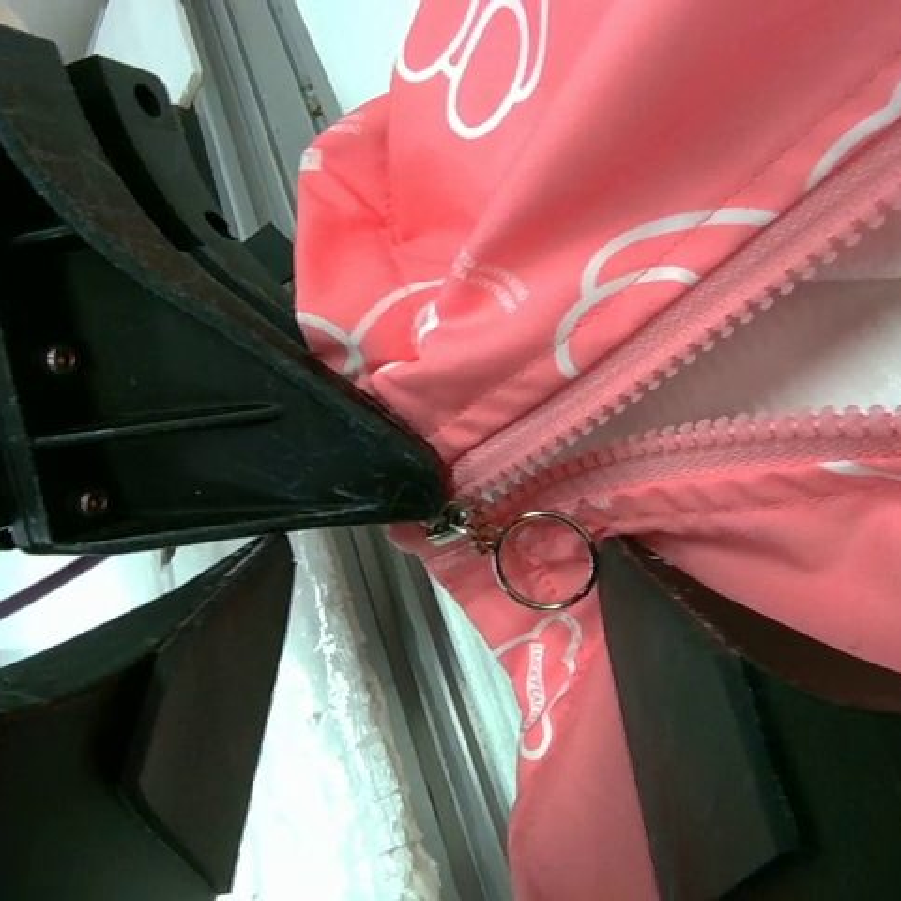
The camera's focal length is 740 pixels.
On which side of the pink fabric at <564, 160> do the gripper's jaws appear in the photo, left or right? Answer: left
Is 4 cm of forward travel too little to carry the fingertips to the point where they line up with the pink fabric at <564, 160>? Yes or no? Answer: no
